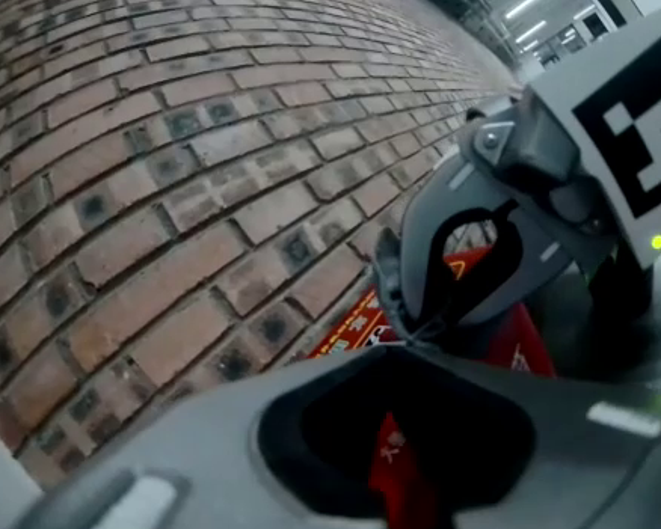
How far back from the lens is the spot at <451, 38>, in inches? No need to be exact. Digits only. 46
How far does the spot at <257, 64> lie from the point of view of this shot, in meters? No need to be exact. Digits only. 0.33
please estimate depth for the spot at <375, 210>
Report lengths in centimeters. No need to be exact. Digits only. 39
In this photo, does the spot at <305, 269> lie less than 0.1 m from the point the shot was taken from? Nope
